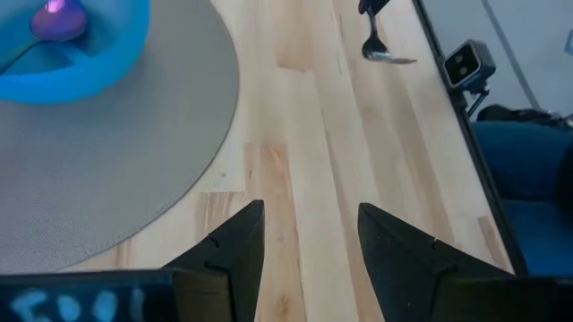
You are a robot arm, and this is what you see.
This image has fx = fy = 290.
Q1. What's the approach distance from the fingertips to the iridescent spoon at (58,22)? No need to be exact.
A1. 18 cm

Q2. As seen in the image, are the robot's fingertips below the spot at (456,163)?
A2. yes

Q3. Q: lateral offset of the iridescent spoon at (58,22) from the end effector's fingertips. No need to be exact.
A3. left 21 cm

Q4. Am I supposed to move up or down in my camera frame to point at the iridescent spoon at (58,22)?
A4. up

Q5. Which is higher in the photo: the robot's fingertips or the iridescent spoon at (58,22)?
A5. the iridescent spoon at (58,22)

